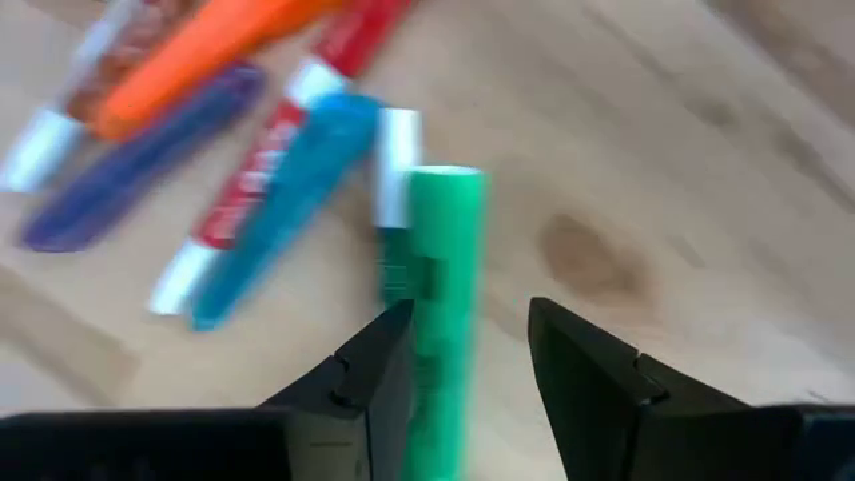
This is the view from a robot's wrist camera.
If the wrist camera were rolled a full turn about its viewing axis before the shot, which side of the thin green-and-white dry-erase marker near (398, 146) would the lilac plastic marker near (94, 202) appear on, right or left?
Answer: left
Suppose the lilac plastic marker near (94, 202) was accidentally set down in the thin green-and-white dry-erase marker near (398, 146)'s spot. To return it, should it go left or right in this view?
Answer: left
